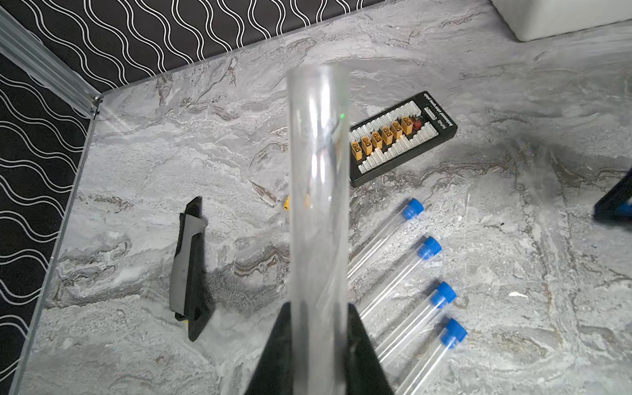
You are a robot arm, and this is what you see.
What distance separates the grey marble table at (572, 338) from the spot at (455, 379)?
A. 10.3 centimetres
B. 22.6 centimetres
A. 10.3 centimetres
What distance separates the spot at (112, 381) from the spot at (511, 48)?
A. 112.6 centimetres
B. 204.9 centimetres
C. 34.0 centimetres
D. 61.8 centimetres
D. 61.8 centimetres
What distance separates the spot at (479, 18) from the spot at (518, 274)?
A. 37.0 centimetres
B. 22.3 centimetres
A. 37.0 centimetres
